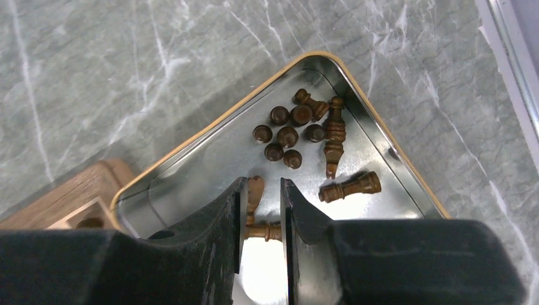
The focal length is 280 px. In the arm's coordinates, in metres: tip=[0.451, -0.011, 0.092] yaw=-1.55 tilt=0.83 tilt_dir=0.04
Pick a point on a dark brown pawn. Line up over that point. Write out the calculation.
Dark brown pawn: pixel (286, 135)
Where the gripper would land: (269, 169)
Gap right in the image ≈ 0.014 m
Gap up in the image ≈ 0.029 m
Image right, in the arm's axes = (cos(yaw), sin(yaw)) = (cos(-1.55), sin(-1.55)) = (0.021, -1.000)
Image up, in the arm's axes = (-sin(yaw), cos(yaw)) = (1.000, 0.021)
Move = gap right * image right + gap up * image up = 0.014 * (0.021, -1.000) + 0.029 * (1.000, 0.021) = (0.029, -0.013) m
New position = tip + move = (0.451, -0.011) + (0.029, -0.013) = (0.480, -0.024) m
Length of the move = sqrt(0.029^2 + (-0.013)^2) = 0.032 m
Lined up already (within 0.02 m)? 0.032 >= 0.02, so no
